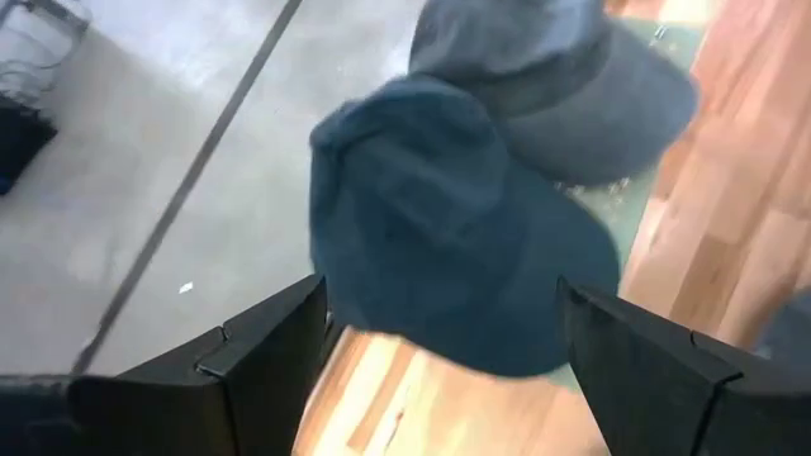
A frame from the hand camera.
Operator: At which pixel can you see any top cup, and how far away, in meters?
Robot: I can't see the top cup here.
